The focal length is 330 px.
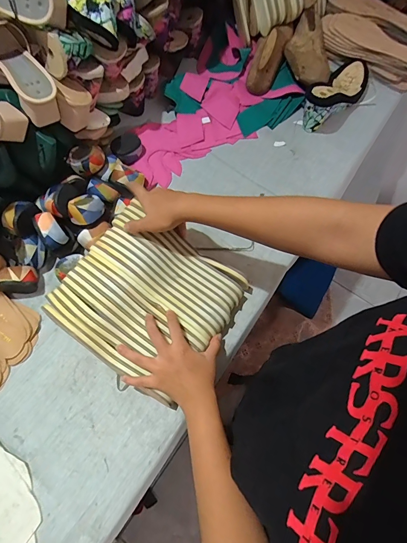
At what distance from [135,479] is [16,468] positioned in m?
0.18

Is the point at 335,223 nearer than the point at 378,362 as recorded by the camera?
No

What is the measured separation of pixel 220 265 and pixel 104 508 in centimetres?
39.5

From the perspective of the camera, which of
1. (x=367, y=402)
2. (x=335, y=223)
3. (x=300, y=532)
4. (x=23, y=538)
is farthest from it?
(x=23, y=538)

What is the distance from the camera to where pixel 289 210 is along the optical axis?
0.37m

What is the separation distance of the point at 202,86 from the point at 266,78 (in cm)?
14.1

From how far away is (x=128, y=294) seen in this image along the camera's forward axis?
0.51 m

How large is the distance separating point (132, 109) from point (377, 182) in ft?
3.01

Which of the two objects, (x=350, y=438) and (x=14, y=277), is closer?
(x=350, y=438)

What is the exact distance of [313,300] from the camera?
1196mm

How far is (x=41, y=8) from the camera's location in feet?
1.49

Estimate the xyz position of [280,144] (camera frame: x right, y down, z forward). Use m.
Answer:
(0.164, -0.271, 0.697)

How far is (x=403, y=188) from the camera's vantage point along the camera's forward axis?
115.0 cm

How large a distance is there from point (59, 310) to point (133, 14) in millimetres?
506

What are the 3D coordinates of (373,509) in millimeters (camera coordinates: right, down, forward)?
(84, 118, 162)

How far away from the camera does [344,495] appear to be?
17.2 centimetres

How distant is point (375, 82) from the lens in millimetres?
737

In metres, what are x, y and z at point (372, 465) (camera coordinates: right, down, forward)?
(0.092, 0.105, 0.177)

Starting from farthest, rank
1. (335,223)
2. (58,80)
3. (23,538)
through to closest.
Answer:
(58,80) > (23,538) > (335,223)

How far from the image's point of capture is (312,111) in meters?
0.65

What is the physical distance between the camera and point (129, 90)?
639 millimetres

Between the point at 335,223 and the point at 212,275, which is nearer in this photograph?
the point at 335,223

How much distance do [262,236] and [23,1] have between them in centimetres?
46.4
